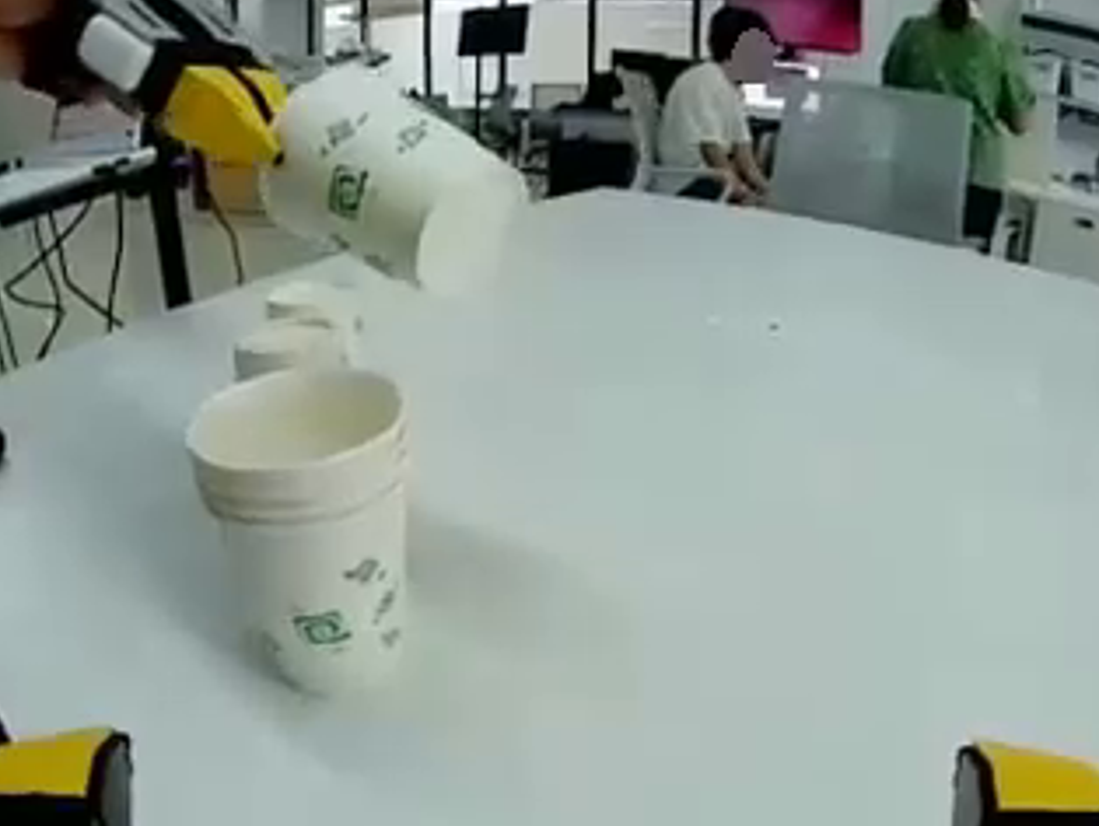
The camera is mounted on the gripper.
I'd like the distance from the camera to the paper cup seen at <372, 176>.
Approx. 9.0 inches.
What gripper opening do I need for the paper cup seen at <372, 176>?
Approx. 2.1 inches.
